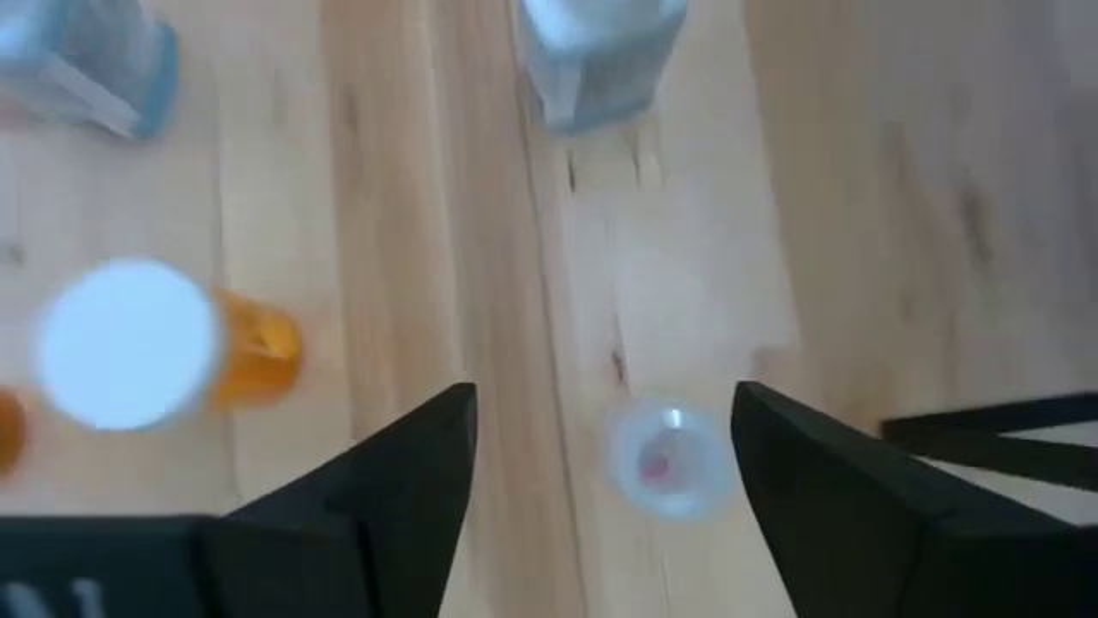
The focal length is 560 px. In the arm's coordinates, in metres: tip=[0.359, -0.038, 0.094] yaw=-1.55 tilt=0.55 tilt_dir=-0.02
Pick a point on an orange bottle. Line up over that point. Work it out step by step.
Orange bottle: at (148, 344)
Spot straight below the gripper: (577, 413)
Error right in the image: about -0.115 m
Error up in the image: about 0.016 m
Image right, in the arm's axes = (cos(yaw), sin(yaw)) = (cos(-1.55), sin(-1.55)) = (0.021, -1.000)
Image up, in the arm's axes = (-sin(yaw), cos(yaw)) = (1.000, 0.021)
Move = error right * image right + error up * image up = -0.115 * (0.021, -1.000) + 0.016 * (1.000, 0.021) = (0.014, 0.115) m
New position = tip + move = (0.359, -0.038) + (0.014, 0.115) = (0.373, 0.077) m
Length of the move = sqrt(0.014^2 + 0.115^2) = 0.116 m
Lined up before moving (within 0.02 m)? 0.116 >= 0.02, so no
